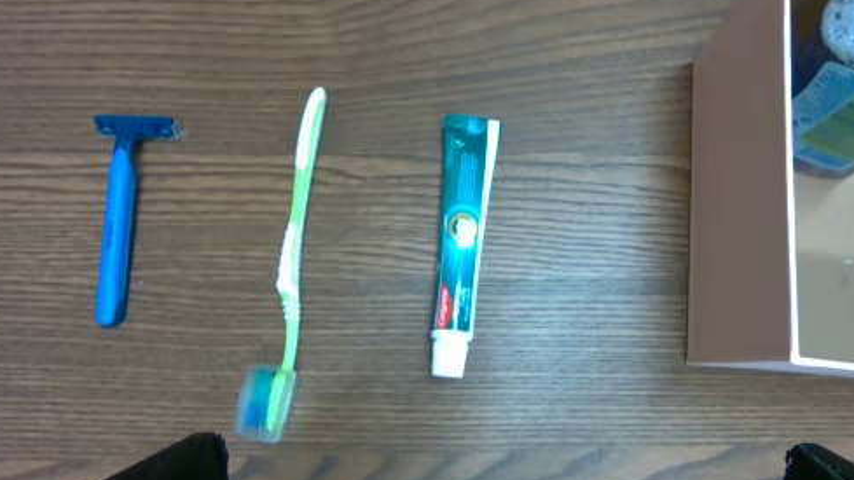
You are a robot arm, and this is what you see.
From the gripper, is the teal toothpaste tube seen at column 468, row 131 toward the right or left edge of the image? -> Left.
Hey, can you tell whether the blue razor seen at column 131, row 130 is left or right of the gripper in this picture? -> Left.
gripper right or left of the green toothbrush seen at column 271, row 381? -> Right.
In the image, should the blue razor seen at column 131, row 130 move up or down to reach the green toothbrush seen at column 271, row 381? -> Down.
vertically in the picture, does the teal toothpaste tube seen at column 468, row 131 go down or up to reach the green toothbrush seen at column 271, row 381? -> Down.
